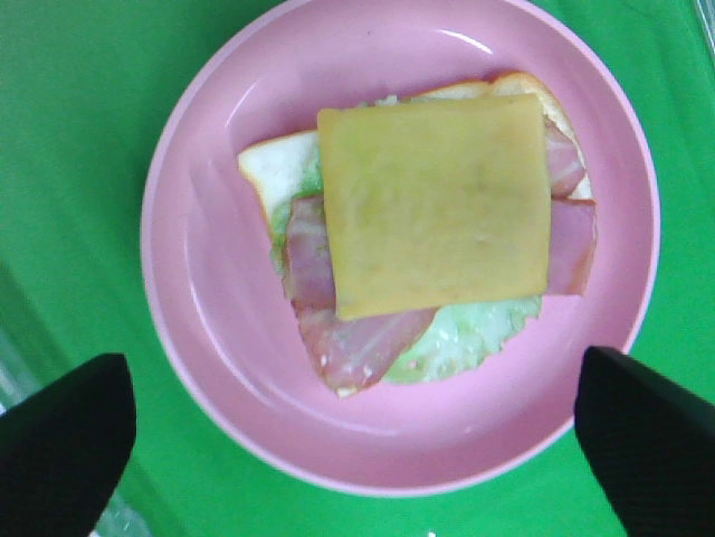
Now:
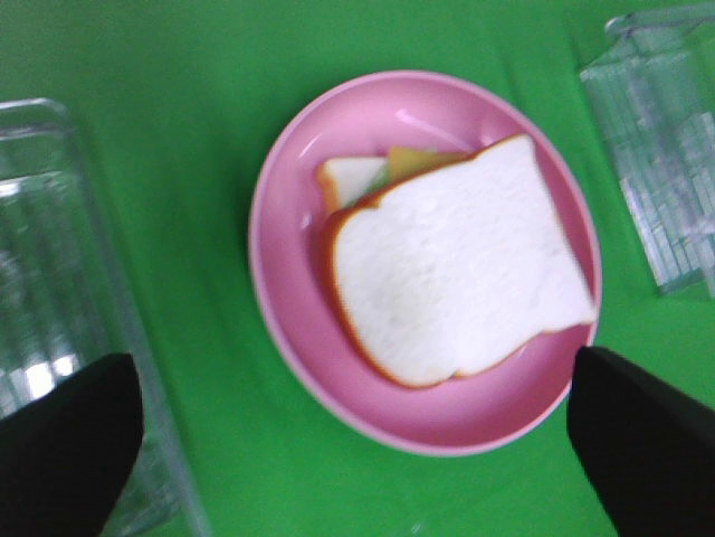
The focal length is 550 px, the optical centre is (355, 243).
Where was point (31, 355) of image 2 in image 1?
out of view
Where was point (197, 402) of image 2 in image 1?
[141, 472]
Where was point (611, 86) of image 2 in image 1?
out of view
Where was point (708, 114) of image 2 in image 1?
out of view
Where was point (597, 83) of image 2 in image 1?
out of view
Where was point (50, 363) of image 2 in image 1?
out of view
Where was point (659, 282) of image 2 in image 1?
out of view
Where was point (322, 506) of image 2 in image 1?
out of view
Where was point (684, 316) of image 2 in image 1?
out of view
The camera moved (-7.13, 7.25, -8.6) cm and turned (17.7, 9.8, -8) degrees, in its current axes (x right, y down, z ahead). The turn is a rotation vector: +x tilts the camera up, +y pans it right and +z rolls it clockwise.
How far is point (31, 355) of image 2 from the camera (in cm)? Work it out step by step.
Match in image 1: out of view, so can't triangulate
Depth ≈ 24.7 cm
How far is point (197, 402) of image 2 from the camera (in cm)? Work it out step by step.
Match in image 1: (141, 472)
Lens distortion: small
With the camera's turn undone = (141, 472) rotated by (-17.7, -9.8, 8) degrees = (-94, 696)
Shift in y = 696 - 402 = 294 px
Pixels from centre = 696 - 243 = 453 px
Depth = (focal length × move down - pixels from centre × move ahead) / shift = (550 × 7.25 - 453 × (-8.6)) / 294 = (3987.5 - (-3895.8)) / 294 = 7883.3 / 294 = 26.8 cm
